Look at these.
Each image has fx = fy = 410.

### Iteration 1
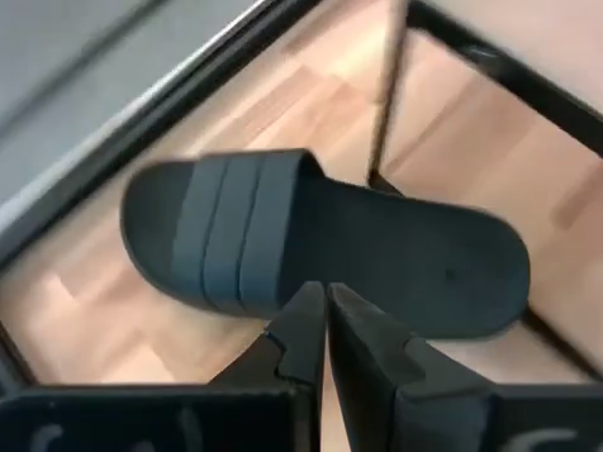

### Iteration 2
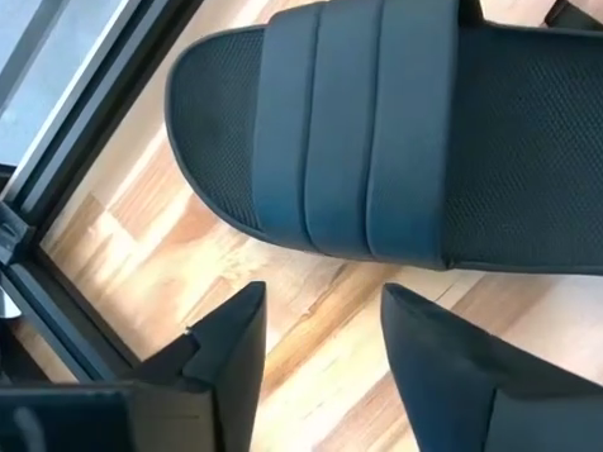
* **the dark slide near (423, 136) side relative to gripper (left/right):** right

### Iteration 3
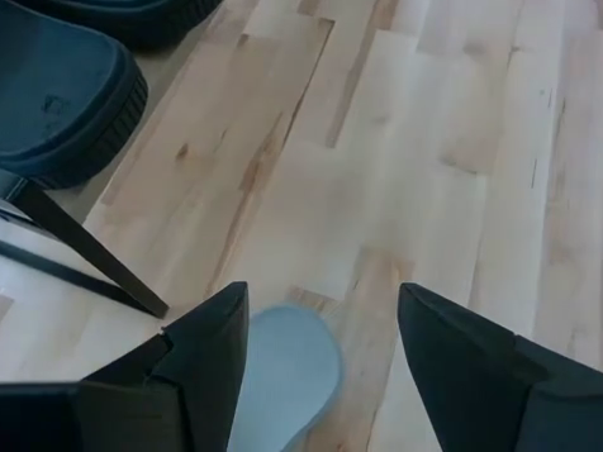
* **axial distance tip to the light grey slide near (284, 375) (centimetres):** 11.6
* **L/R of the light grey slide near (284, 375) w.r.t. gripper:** left

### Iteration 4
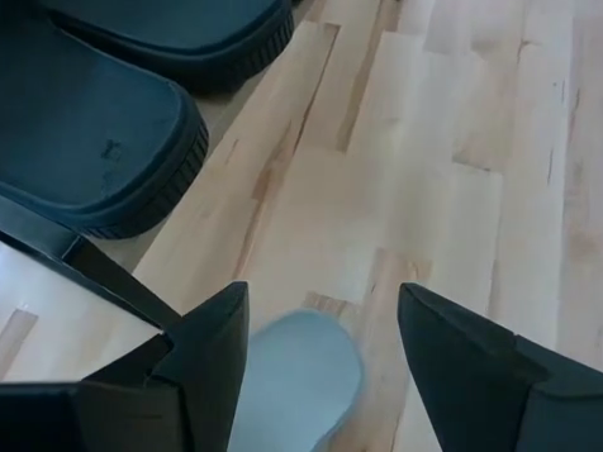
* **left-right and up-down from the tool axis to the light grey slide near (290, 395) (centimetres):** 0.8 to the left, 13.3 down
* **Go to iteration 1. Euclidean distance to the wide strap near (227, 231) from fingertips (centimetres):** 11.2
